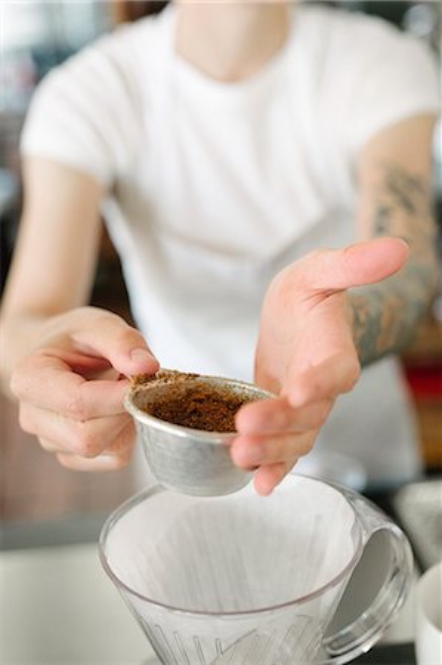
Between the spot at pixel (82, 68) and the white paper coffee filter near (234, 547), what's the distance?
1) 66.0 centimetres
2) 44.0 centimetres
2

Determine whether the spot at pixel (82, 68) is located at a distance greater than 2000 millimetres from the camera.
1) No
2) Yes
1

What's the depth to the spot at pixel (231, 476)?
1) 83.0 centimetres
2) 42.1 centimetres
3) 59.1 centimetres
3

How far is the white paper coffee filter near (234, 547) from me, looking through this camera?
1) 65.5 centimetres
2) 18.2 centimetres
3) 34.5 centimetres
1

